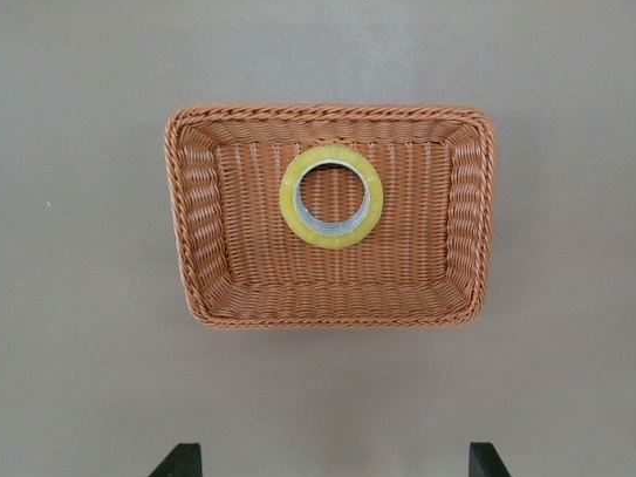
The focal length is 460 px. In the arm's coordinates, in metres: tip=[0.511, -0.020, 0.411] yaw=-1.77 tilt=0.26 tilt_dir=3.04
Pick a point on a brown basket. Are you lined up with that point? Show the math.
Brown basket: at (417, 271)
Where the gripper would land: (347, 227)
Gap right in the picture ≈ 0.086 m
Gap up in the picture ≈ -0.068 m
Picture right, in the arm's axes = (cos(yaw), sin(yaw)) = (cos(-1.77), sin(-1.77)) = (-0.198, -0.980)
Picture up, in the arm's axes = (-sin(yaw), cos(yaw)) = (0.980, -0.198)
Move = gap right * picture right + gap up * picture up = 0.086 * (-0.198, -0.980) + (-0.068) * (0.980, -0.198) = (-0.084, -0.071) m
Target = tip + move = (0.511, -0.020) + (-0.084, -0.071) = (0.427, -0.091) m
Distance to move = sqrt((-0.084)^2 + (-0.071)^2) = 0.110 m
Lined up (within 0.02 m)? 0.110 >= 0.02, so no
